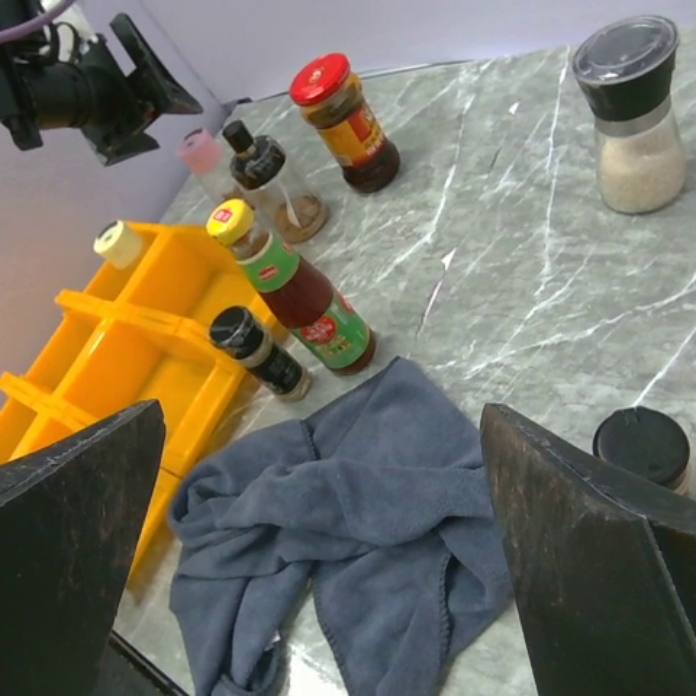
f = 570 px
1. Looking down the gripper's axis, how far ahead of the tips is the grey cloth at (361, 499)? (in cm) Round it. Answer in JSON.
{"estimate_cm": 10}
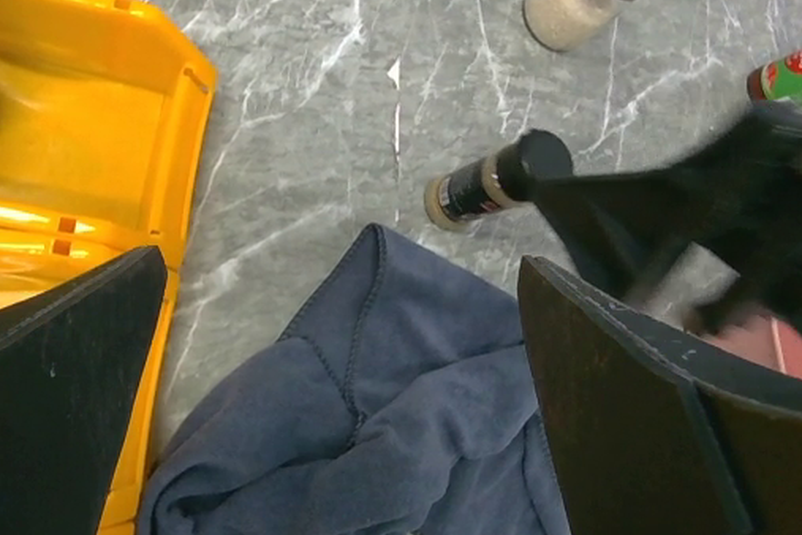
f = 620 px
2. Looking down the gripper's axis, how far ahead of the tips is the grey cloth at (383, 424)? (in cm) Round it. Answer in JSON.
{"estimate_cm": 4}
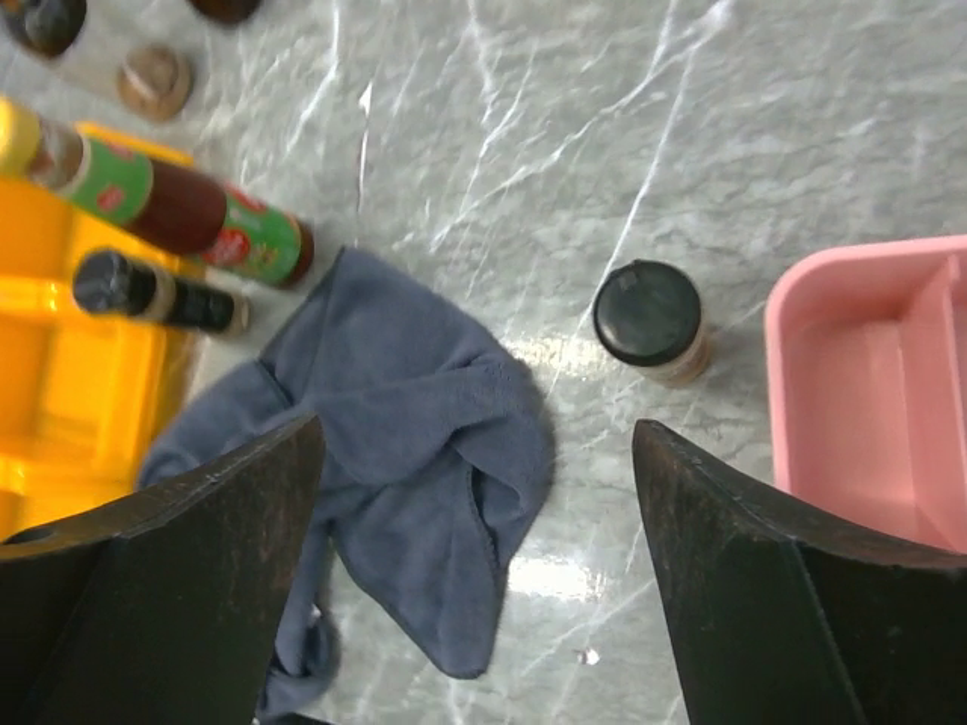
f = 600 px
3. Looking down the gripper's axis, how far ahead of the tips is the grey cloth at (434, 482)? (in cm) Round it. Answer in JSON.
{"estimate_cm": 9}
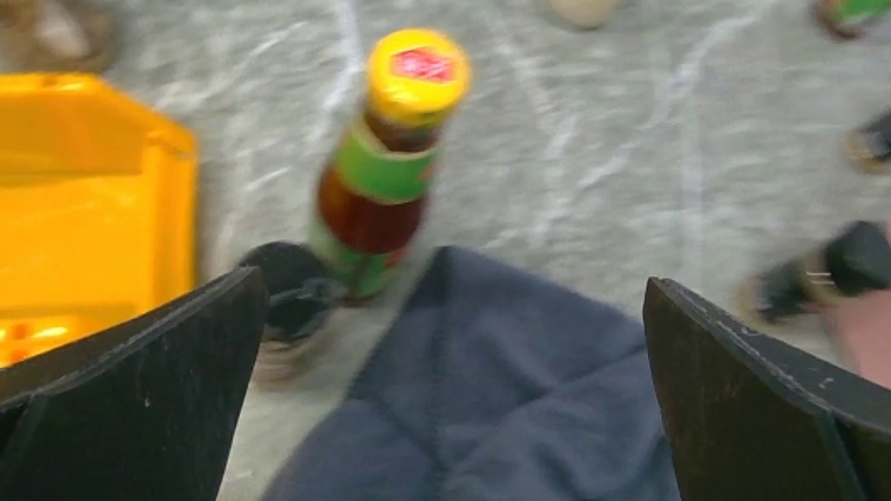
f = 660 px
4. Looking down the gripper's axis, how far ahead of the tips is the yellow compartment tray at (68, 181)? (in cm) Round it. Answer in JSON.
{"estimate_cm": 15}
